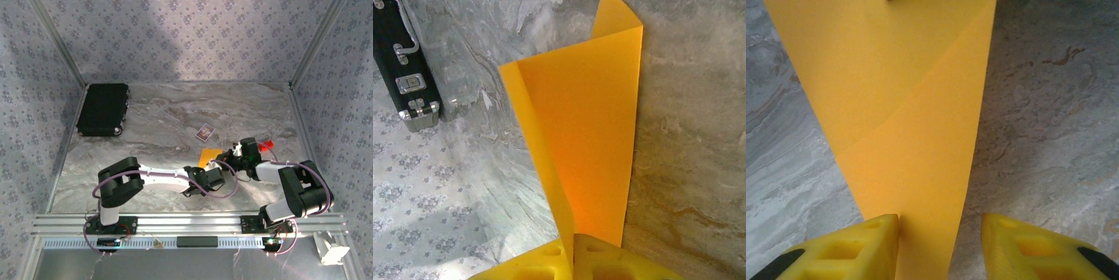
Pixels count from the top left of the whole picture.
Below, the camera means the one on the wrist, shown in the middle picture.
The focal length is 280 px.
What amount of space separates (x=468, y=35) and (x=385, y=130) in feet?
1.938

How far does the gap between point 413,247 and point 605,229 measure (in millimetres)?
716

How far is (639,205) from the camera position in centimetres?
10.9

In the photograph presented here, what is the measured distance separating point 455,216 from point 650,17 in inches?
29.88

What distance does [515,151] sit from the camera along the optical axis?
22.6cm

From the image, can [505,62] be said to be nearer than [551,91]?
No

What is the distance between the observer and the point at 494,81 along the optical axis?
8.13 inches

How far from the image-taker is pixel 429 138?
0.730m

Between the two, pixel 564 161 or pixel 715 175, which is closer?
pixel 715 175

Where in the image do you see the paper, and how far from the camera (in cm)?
(583, 136), 9.3 cm

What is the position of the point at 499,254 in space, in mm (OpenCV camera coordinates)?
(-134, 257, 630)

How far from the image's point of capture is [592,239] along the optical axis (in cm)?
8.5

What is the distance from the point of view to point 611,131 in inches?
3.64

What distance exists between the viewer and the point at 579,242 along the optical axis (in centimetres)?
8.4

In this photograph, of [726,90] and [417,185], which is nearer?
[726,90]

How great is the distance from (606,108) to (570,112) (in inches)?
0.45

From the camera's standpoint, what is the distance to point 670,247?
0.102m

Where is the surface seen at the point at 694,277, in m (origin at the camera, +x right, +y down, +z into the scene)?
(0.048, 0.048, 0.096)
